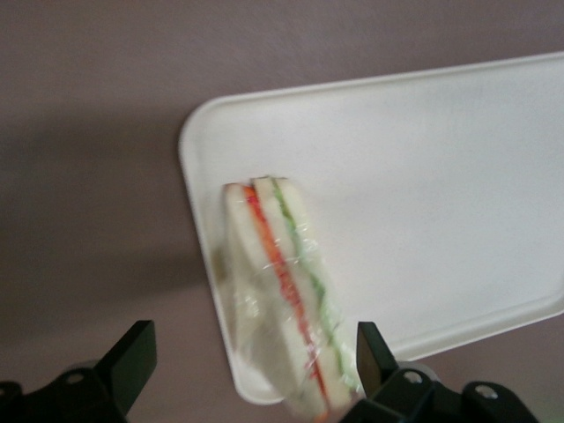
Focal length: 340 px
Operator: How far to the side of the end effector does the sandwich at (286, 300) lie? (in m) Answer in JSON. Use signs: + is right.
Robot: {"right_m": 0.014}
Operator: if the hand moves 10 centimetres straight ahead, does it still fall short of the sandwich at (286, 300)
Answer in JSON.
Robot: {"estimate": false}
